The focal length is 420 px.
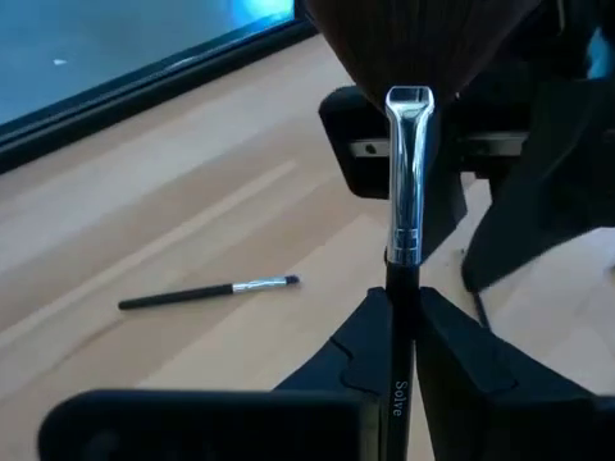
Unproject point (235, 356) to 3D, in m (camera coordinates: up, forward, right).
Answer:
(-0.088, 0.296, -0.050)

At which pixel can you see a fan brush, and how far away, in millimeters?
(404, 167), 89 millimeters

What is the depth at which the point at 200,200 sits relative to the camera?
376mm

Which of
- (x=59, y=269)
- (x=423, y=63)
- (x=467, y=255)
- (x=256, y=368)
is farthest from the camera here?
(x=59, y=269)

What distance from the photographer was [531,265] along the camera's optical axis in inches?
13.58

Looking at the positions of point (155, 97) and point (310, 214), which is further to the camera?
point (155, 97)

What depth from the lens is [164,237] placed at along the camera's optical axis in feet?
1.16

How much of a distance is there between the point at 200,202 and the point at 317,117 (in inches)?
6.21

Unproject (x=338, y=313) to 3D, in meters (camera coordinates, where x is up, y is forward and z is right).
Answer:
(-0.063, 0.317, 0.025)

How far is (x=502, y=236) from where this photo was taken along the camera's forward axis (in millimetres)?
112

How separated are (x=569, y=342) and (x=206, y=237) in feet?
1.00

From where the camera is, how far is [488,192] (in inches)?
15.46

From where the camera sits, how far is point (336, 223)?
1.200 feet

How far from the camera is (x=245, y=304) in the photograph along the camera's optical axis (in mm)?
320

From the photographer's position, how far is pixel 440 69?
8.9 cm

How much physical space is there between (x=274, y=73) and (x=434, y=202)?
388mm

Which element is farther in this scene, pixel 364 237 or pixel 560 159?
pixel 364 237

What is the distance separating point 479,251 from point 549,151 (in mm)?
41
